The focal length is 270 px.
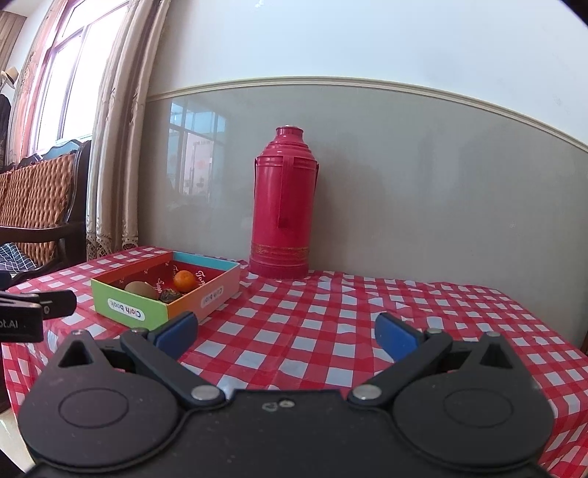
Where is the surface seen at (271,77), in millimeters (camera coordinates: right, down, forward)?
(-47, -517, 705)

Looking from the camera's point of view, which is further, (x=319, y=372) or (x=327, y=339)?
(x=327, y=339)

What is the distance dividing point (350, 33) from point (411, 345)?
89.6cm

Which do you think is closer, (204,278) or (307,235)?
(204,278)

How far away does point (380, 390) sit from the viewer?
0.186 feet

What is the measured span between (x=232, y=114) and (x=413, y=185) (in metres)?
0.569

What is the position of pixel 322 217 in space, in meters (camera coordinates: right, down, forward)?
(0.096, -0.087, 0.738)

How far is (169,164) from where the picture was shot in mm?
826

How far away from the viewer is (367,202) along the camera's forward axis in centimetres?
70.3

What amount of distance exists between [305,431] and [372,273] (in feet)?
2.362

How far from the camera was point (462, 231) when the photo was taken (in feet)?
2.129

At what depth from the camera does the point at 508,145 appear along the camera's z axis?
22.29 inches

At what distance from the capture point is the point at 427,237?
677 mm

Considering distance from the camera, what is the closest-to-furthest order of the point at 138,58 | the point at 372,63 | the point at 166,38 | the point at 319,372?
the point at 319,372 < the point at 372,63 < the point at 138,58 < the point at 166,38

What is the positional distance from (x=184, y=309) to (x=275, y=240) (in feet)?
1.028

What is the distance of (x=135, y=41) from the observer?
2.129ft

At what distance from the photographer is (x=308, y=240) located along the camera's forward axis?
0.658 meters

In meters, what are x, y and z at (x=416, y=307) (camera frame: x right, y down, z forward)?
(0.263, 0.118, 0.503)

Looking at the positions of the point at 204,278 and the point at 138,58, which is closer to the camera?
the point at 204,278

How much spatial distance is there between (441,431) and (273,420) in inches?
1.37

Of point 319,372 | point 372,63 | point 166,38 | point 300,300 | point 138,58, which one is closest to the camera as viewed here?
point 319,372

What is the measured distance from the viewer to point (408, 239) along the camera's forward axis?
0.690 meters

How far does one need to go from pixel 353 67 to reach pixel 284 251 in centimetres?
57.1
